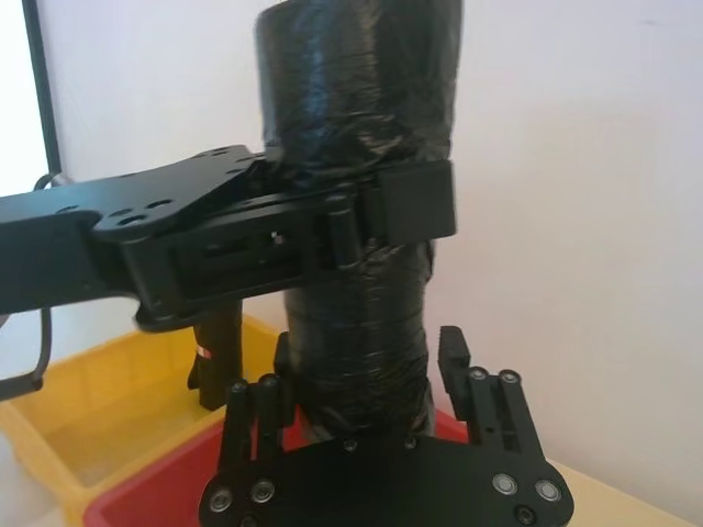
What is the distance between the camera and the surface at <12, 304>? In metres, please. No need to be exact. 0.11
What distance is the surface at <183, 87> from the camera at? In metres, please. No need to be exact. 0.55
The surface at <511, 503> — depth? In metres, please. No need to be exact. 0.10
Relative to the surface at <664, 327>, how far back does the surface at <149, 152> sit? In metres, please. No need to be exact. 0.34
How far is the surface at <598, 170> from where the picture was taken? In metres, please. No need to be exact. 0.29
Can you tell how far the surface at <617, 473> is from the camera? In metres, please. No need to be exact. 0.34
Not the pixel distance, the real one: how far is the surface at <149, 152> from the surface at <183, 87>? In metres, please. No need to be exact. 0.13
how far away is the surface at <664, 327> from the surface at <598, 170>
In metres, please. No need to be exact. 0.11
